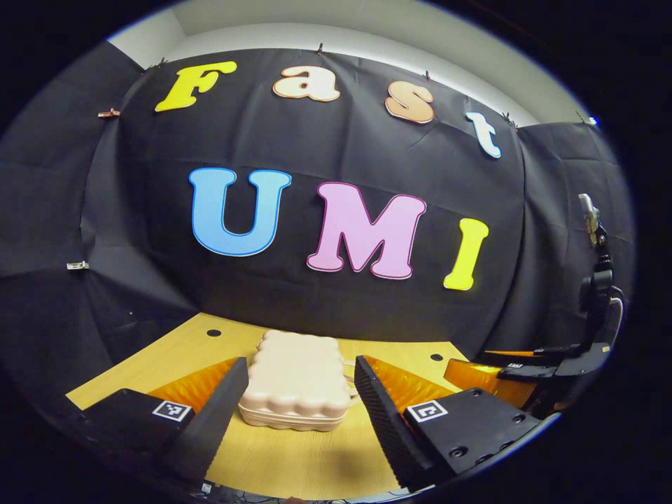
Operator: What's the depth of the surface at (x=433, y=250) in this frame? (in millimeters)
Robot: Maybe 712mm.
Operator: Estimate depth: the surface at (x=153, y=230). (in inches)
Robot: 24.0in from the camera.
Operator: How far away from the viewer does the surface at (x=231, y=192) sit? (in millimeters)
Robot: Somewhere near 608mm.
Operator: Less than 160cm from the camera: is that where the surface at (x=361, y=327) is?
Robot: Yes.
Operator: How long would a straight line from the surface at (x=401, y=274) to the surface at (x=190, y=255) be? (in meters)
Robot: Straight line: 0.721m.
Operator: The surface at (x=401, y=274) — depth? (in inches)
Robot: The camera is 28.4in from the surface at (x=401, y=274).
